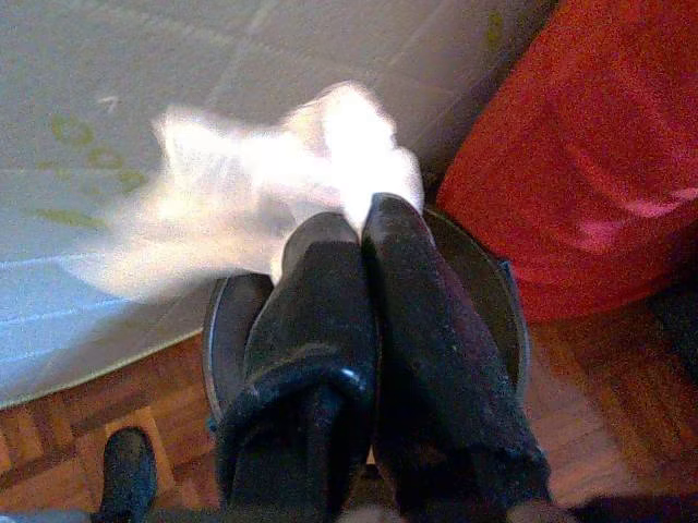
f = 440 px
| the spot at pixel (670,439) camera distance | 67 centimeters |
| the spot at pixel (417,263) z distance from camera | 7 centimeters |
| distance from camera to the tissue at (273,186) | 9 centimeters |
| farther from camera (the spot at pixel (279,68) vs the spot at pixel (470,260)) | the spot at pixel (470,260) |
| nearest to cam (the spot at pixel (13,289)|the spot at pixel (108,137)) | the spot at pixel (108,137) |
